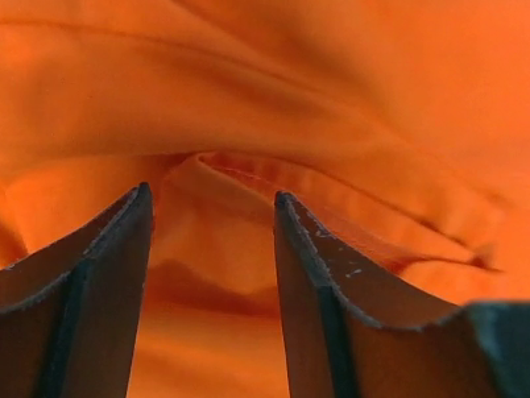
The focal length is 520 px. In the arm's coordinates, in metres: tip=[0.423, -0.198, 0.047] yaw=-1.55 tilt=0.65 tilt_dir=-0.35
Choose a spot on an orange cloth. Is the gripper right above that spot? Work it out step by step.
Orange cloth: at (16, 67)
Going straight down, the gripper lands at: (200, 181)
Gap right in the picture ≈ -0.049 m
Gap up in the picture ≈ 0.041 m
Picture right, in the arm's axes = (cos(yaw), sin(yaw)) = (cos(-1.55), sin(-1.55)) = (0.021, -1.000)
Picture up, in the arm's axes = (-sin(yaw), cos(yaw)) = (1.000, 0.021)
Move = gap right × picture right + gap up × picture up = -0.049 × (0.021, -1.000) + 0.041 × (1.000, 0.021) = (0.040, 0.050) m
Goal = tip + move = (0.423, -0.198) + (0.040, 0.050) = (0.463, -0.148) m
Length of the move = √(0.040² + 0.050²) = 0.064 m
Lined up (within 0.02 m)? 0.064 ≥ 0.02, so no
